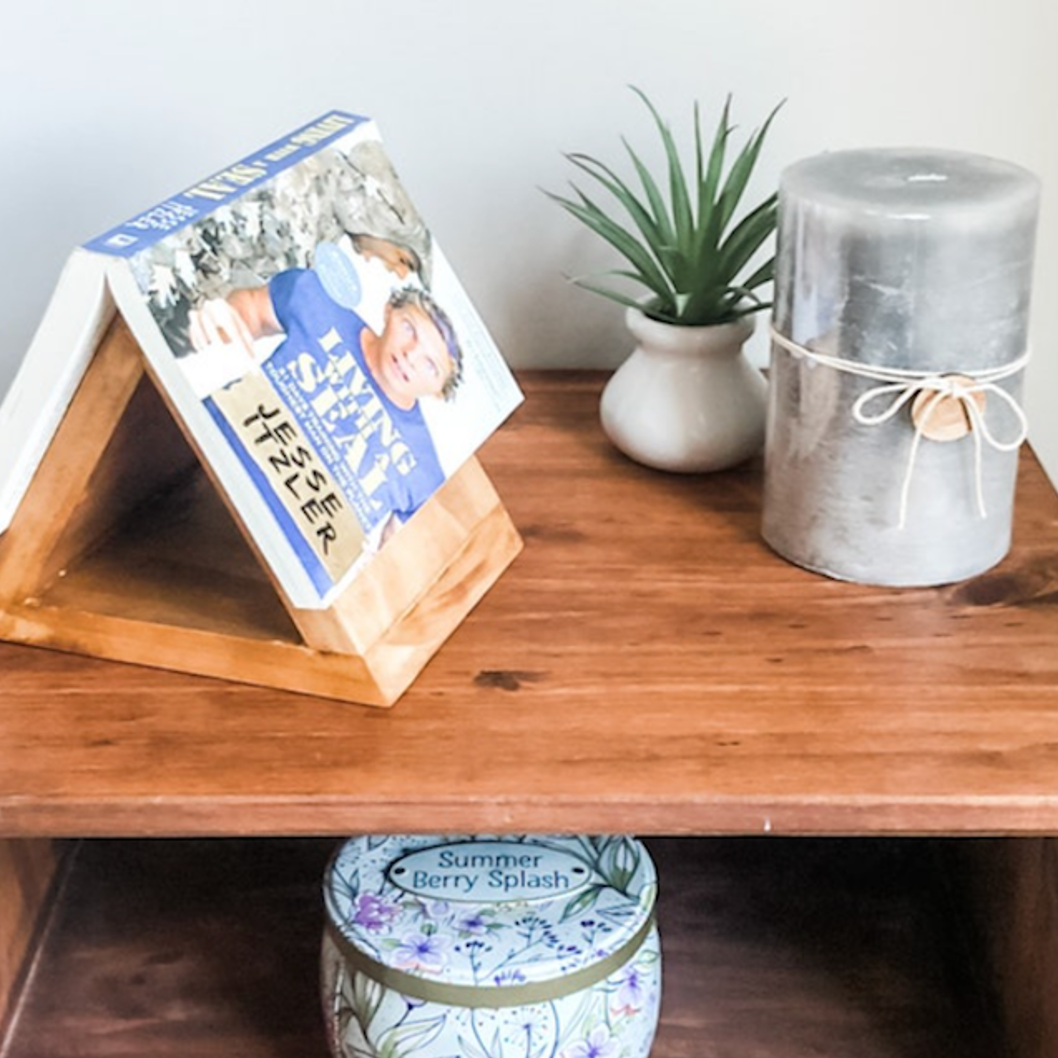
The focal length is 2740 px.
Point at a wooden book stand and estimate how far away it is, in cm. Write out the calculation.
Pixel: (203, 570)
Edges: (14, 520), (467, 610)
Apparent size = √((467 - 14)² + (610 - 520)²) = 462 px
Actual size ≈ 16.1 cm
Depth = focal length × actual size / apparent size = 2740 × 16.1 / 462 = 95.5 cm
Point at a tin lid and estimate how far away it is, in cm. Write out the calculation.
Pixel: (490, 912)
Edges: (328, 915), (653, 912)
Apparent size = √((653 - 328)² + (915 - 912)²) = 325 px
Actual size ≈ 11.4 cm
Depth = focal length × actual size / apparent size = 2740 × 11.4 / 325 = 96.1 cm
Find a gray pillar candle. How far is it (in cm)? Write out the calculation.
Pixel: (899, 362)
Edges: (879, 582), (915, 150)
Apparent size = √((915 - 879)² + (582 - 150)²) = 433 px
Actual size ≈ 15.0 cm
Depth = focal length × actual size / apparent size = 2740 × 15.0 / 433 = 94.9 cm
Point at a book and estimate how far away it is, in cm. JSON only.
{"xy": [271, 356], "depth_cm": 91.9}
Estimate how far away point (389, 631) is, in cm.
92.8
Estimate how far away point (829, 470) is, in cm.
96.7
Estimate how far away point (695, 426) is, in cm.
104.9
